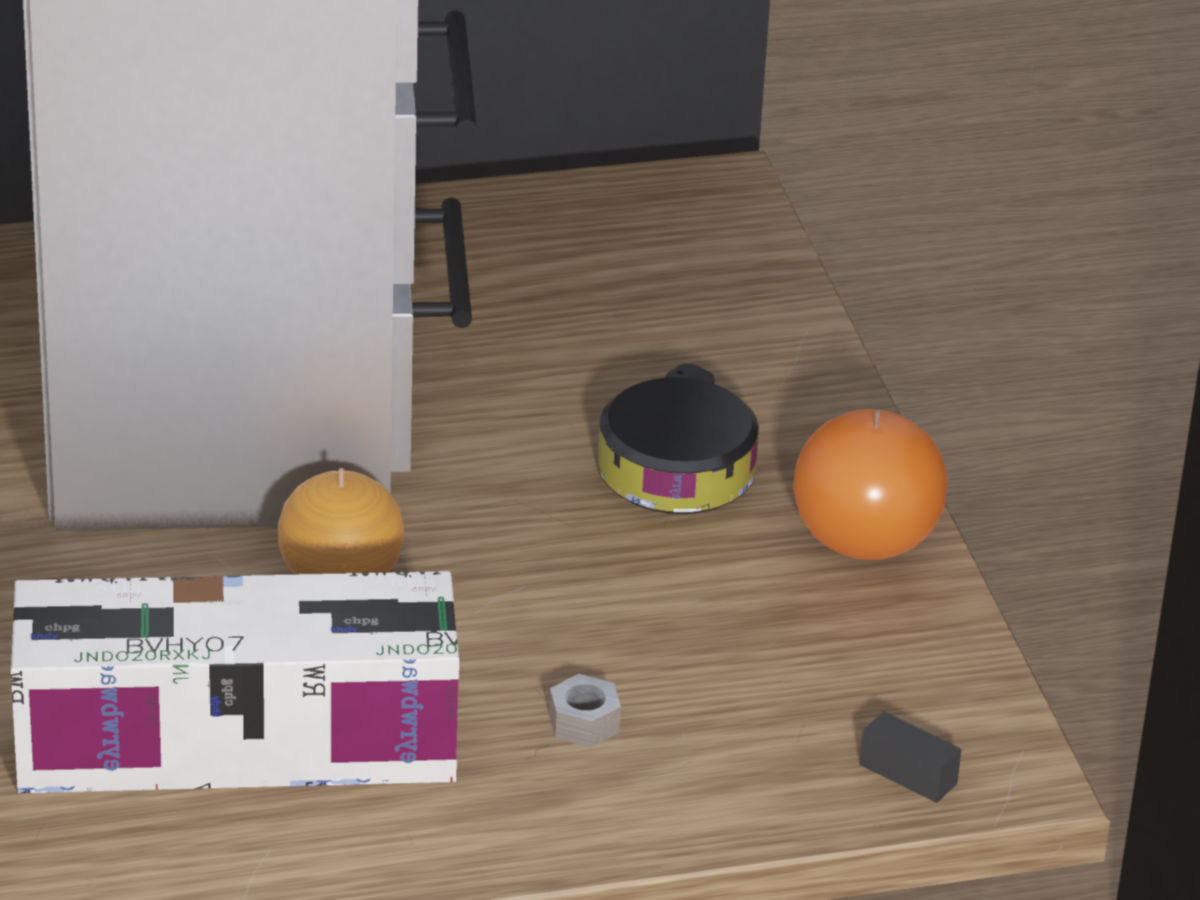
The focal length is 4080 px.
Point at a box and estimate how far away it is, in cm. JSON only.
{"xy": [234, 681], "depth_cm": 193.6}
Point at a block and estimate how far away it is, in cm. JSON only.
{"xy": [910, 756], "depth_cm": 198.3}
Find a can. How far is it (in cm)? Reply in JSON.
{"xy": [678, 445], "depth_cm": 215.8}
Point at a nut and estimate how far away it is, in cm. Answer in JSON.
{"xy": [584, 710], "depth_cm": 203.3}
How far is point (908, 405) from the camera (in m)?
3.540
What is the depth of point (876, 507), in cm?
209.5
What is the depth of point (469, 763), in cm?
199.7
